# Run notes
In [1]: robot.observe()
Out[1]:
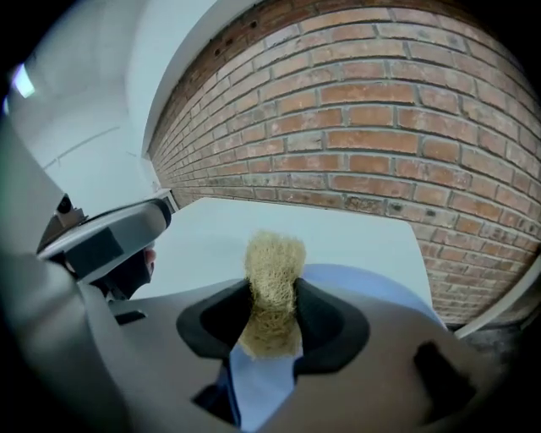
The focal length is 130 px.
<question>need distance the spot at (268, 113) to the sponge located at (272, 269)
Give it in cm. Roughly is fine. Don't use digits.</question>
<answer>Forty-five centimetres.</answer>
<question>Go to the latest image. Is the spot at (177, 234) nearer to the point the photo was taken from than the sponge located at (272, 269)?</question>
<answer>Nope.</answer>
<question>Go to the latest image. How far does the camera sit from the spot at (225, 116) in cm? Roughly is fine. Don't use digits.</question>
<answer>Forty-three centimetres.</answer>
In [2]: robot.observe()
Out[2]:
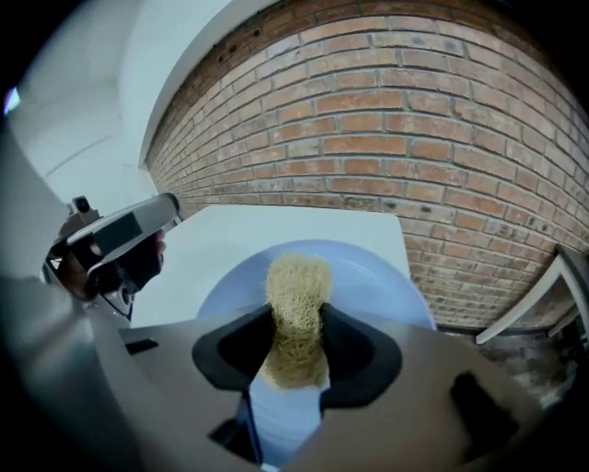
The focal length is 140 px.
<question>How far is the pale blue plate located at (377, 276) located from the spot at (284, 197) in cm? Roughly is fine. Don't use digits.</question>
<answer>Forty-eight centimetres.</answer>
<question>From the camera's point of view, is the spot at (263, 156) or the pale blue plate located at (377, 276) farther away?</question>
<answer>The spot at (263, 156).</answer>
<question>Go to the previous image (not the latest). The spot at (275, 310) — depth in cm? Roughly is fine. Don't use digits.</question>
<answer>Nine centimetres.</answer>
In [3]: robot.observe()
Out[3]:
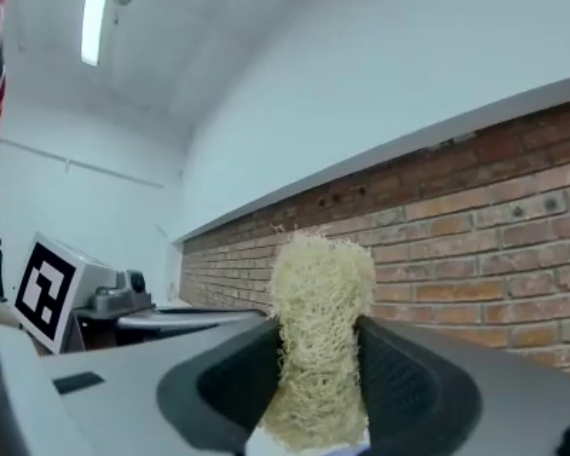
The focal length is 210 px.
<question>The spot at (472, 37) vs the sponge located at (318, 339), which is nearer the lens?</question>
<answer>The sponge located at (318, 339).</answer>
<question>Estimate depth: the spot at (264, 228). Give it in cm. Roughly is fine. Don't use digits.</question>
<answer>One hundred twenty-one centimetres.</answer>
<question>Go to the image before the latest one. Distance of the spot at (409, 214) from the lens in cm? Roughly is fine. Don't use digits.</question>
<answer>Thirty-six centimetres.</answer>
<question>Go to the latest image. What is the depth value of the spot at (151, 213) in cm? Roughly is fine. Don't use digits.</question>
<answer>Two hundred sixty-one centimetres.</answer>
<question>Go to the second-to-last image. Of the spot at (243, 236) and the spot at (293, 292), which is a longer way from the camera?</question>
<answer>The spot at (243, 236).</answer>
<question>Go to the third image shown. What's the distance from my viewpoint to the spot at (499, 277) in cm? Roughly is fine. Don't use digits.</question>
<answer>Thirty-six centimetres.</answer>
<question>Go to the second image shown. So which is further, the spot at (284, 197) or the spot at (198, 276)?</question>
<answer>The spot at (284, 197).</answer>
